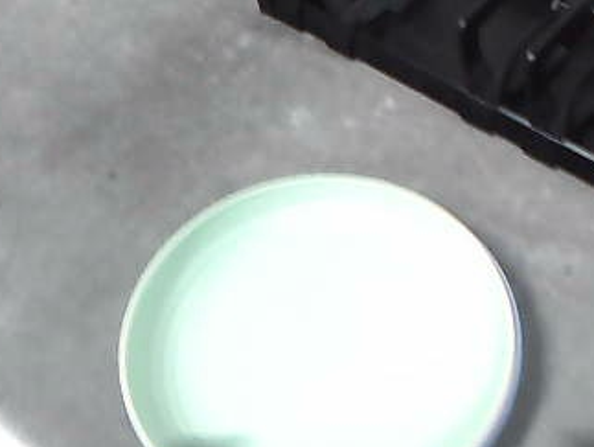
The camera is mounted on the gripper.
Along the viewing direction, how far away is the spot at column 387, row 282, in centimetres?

46.9 centimetres

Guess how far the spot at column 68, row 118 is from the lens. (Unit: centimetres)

60.6 centimetres

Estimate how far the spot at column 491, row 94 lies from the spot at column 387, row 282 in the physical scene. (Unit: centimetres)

13.4 centimetres

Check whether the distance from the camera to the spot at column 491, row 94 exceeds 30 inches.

no

